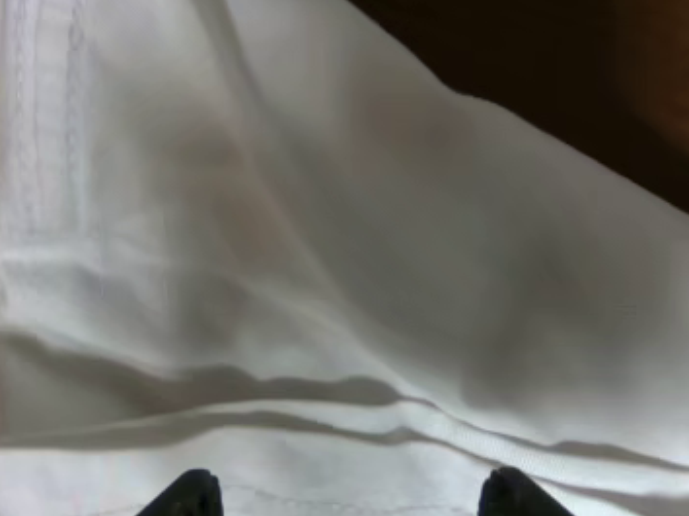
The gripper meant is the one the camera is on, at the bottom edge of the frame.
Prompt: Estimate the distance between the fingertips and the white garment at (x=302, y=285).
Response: 4.5 centimeters

